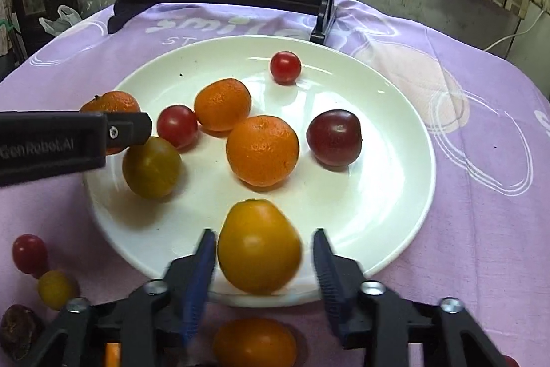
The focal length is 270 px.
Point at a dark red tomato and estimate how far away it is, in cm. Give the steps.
Location: (334, 138)
Edge pixels: (330, 110), (337, 166)
Size in pixels = sqrt((337 - 330)^2 + (166 - 110)^2) = 56 px
Actual size: about 3.8 cm
Distance = focal length * actual size / size in pixels = 270 * 3.8 / 56 = 18.3 cm
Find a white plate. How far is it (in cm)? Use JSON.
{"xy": [371, 208], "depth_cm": 16.9}
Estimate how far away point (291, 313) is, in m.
0.135
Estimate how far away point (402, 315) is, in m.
0.062
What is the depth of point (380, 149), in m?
0.202
